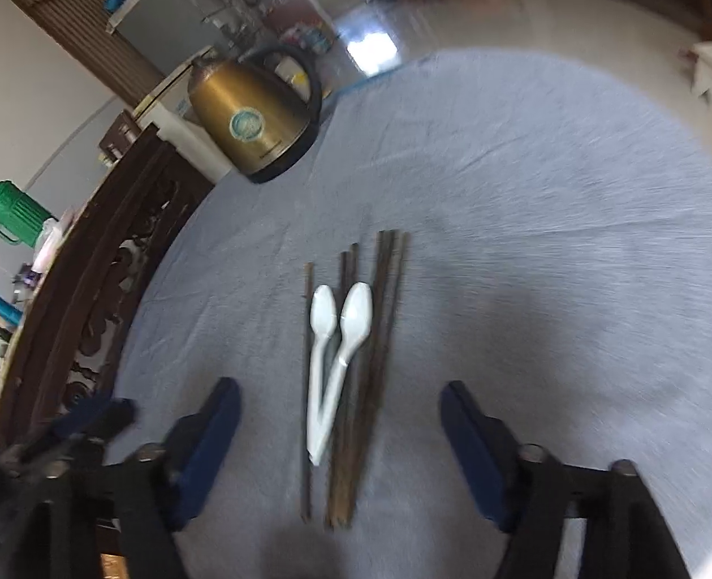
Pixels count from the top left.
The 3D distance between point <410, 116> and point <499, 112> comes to 12.7 centimetres.
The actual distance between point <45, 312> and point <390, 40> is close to 300.7 centimetres.
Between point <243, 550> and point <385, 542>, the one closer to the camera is point <385, 542>.
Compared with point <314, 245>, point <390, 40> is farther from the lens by 198.5 centimetres.
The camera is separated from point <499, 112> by 33.1 centimetres.
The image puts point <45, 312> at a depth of 42.1 centimetres.
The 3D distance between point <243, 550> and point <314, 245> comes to 32.0 centimetres.
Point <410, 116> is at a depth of 41.7 centimetres.
